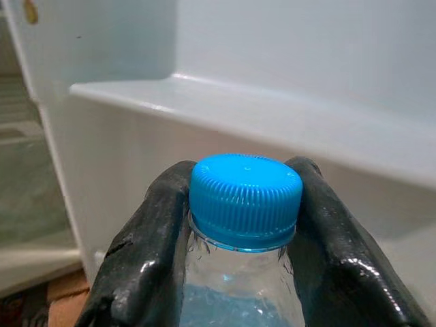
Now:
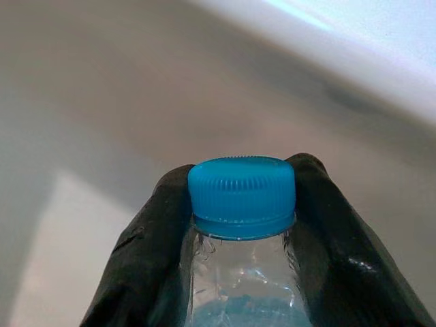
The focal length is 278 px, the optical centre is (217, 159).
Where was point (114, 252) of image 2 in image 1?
on the gripper
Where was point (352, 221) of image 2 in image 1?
on the gripper
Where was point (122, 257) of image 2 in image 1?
on the gripper
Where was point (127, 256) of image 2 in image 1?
on the gripper
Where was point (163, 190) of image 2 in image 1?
on the gripper
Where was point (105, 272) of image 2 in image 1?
on the gripper
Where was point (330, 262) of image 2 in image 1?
on the gripper
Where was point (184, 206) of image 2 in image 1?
on the gripper
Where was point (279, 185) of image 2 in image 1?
moved
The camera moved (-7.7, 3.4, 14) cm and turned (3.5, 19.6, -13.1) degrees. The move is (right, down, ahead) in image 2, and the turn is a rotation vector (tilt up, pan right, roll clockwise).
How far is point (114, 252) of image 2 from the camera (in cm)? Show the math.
Same point in image 1: it moves with the camera, so can't triangulate
Depth: about 6.2 cm
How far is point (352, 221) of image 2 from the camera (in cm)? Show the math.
Same point in image 1: it moves with the camera, so can't triangulate
Depth: about 6.4 cm
